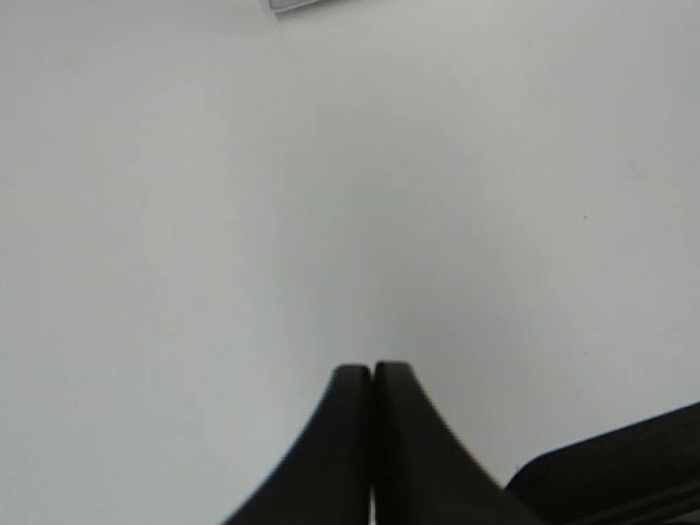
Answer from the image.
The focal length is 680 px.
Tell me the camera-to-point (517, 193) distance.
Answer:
41.7 centimeters
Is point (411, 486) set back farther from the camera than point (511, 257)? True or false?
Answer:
false
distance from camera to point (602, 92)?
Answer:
42.7 centimeters
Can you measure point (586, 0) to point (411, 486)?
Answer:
43.5 centimeters
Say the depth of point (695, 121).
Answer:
42.1 centimeters
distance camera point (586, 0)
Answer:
44.0 centimeters
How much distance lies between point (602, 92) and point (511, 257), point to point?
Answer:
12.3 centimeters
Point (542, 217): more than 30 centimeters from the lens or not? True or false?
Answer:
true
